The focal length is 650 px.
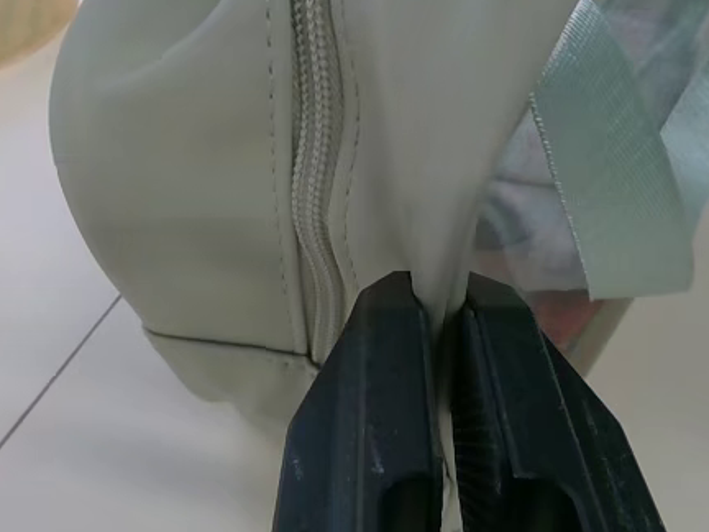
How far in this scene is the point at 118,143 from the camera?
0.385ft

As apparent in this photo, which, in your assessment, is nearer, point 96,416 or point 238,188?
point 238,188

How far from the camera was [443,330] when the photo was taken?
84 mm

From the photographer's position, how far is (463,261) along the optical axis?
0.086 m

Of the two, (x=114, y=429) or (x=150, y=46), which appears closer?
(x=150, y=46)

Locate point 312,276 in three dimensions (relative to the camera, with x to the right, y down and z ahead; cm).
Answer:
(-0.8, 0.2, 12.2)

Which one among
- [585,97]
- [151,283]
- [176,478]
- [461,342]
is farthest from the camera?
[176,478]

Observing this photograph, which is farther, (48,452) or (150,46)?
(48,452)

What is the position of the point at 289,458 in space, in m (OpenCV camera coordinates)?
(-0.007, 0.020, 0.066)

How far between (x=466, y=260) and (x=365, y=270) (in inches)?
1.08

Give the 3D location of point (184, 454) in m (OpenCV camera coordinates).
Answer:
(-0.054, 0.060, 0.210)

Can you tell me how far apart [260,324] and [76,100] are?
0.056m

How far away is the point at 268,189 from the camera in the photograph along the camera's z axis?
4.47 inches

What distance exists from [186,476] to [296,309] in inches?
4.09

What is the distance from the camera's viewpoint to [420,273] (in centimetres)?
8.8

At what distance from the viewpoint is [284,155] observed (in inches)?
4.26

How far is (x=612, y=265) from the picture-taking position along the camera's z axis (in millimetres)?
117

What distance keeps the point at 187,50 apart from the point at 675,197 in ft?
0.291

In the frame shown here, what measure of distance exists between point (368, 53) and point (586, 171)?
0.043 m

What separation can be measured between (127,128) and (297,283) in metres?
0.042

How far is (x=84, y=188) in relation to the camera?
5.02 inches

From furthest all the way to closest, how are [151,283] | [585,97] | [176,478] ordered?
1. [176,478]
2. [151,283]
3. [585,97]

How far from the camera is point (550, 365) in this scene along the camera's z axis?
0.229ft
